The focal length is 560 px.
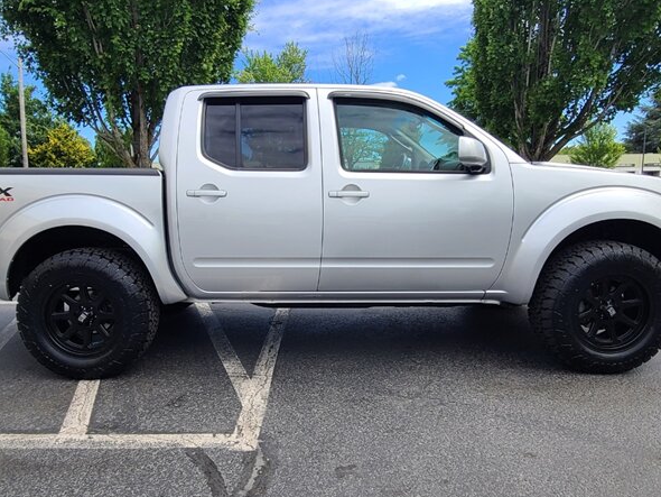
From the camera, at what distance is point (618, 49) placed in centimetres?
1360

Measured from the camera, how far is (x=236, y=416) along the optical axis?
10.9ft

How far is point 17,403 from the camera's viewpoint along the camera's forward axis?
349 cm

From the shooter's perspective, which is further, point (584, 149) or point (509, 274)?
point (584, 149)

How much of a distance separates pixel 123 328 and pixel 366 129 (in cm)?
217

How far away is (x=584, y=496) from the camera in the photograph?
2568 mm

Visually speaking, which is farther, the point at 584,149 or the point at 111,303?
the point at 584,149

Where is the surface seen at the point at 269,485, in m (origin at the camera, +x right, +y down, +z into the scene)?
(-0.29, 1.11, 2.60)

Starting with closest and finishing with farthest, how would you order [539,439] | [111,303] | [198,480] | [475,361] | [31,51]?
[198,480] < [539,439] < [111,303] < [475,361] < [31,51]

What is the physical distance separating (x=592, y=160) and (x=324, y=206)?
126 ft

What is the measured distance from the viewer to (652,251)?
13.8 ft

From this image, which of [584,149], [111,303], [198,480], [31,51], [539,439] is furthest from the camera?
[584,149]

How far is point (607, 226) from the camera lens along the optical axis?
402cm

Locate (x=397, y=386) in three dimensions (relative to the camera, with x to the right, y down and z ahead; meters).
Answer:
(0.45, 0.95, 3.84)

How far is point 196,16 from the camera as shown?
428 inches

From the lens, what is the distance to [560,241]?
12.6 ft

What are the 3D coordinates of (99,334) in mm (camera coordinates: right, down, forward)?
(-1597, 595, 3763)

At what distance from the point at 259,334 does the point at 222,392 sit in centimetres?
134

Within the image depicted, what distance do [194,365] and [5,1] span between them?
999cm

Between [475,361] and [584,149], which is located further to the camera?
[584,149]

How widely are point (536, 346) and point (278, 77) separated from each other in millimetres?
26390

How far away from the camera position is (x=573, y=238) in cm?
401

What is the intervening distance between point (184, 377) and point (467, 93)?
1746 cm
